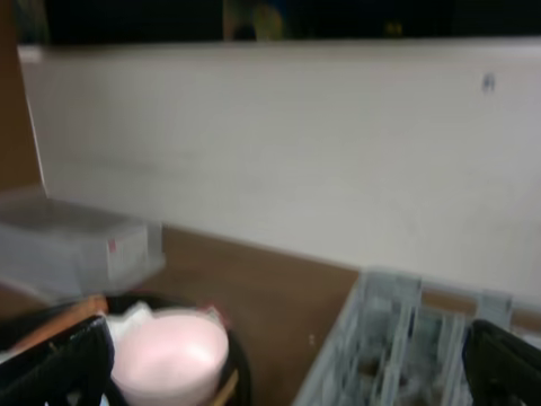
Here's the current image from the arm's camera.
Who's closer to the camera, the rack @ column 399, row 337 or the spot at column 420, row 62?
A: the spot at column 420, row 62
B: the rack @ column 399, row 337
Answer: B
how far away is the spot at column 540, row 377 from the camera in this shot
A: 4.2 in
B: 7.0 in
C: 2.6 in
D: 1.6 in
Answer: C
Based on this photo, what's the distance between the bowl @ column 169, row 352 and the rack @ column 399, row 337?
A: 22.5 in
B: 4.7 in
C: 2.2 in
D: 10.3 in
Answer: D
